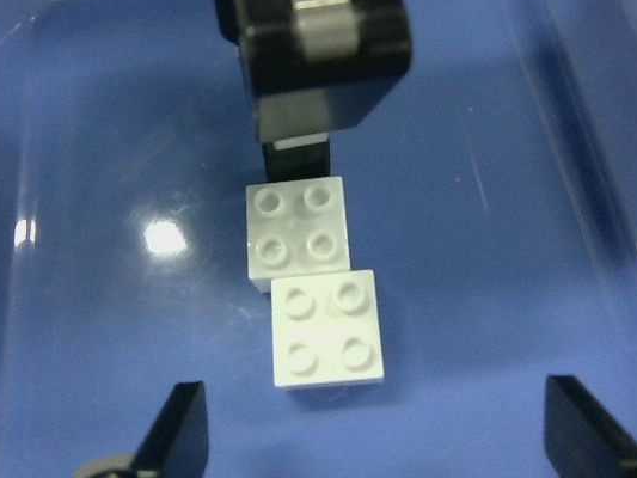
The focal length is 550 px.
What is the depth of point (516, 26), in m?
0.221
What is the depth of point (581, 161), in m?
0.197
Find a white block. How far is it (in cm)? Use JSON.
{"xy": [326, 343], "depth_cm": 16.1}
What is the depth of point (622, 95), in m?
0.194
